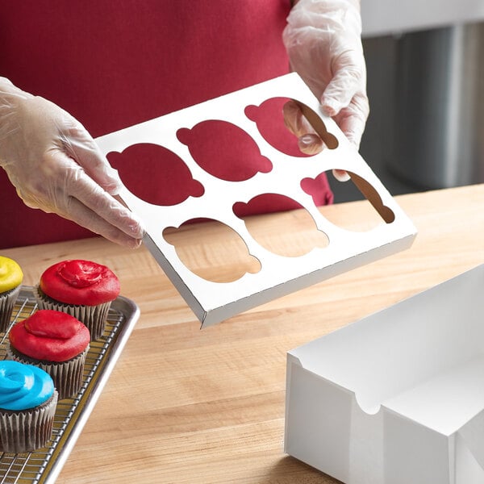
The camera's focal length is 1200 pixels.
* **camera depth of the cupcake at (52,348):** 1.05 metres
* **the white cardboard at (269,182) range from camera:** 1.02 metres
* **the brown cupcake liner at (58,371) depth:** 1.05 metres
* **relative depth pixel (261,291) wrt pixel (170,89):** -0.35 metres
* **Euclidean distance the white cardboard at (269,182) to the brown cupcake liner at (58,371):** 0.25 metres
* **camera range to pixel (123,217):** 0.94 metres
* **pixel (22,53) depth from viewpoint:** 1.22 metres
